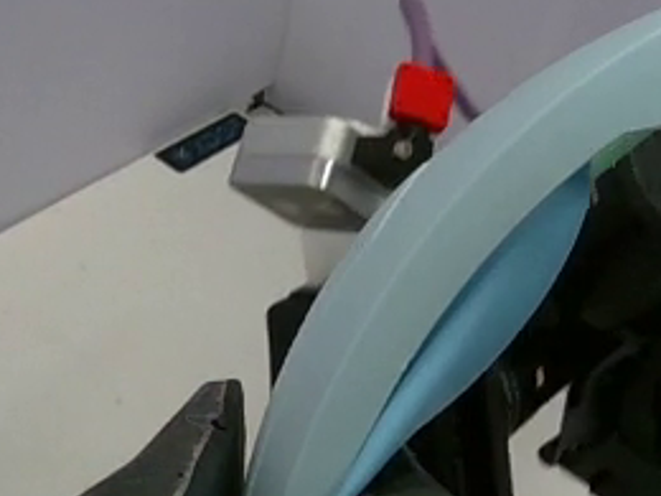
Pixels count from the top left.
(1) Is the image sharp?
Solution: no, it's rather soft and blurry
(2) how far apart the point at (120, 370) and the point at (397, 265)
Solution: Roughly 62.2cm
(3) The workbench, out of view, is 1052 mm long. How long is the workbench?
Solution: 1052 mm
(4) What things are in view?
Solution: pale-blue curved band, silvery box, red block, purple cable, dark label, black parts
(5) From the camera's point of view, which is nearer: the point at (374, 92) or the point at (397, 265)?
Solution: The point at (397, 265)
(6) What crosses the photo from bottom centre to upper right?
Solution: a curved pale-blue band
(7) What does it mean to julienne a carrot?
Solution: cut it into thin matchsticks
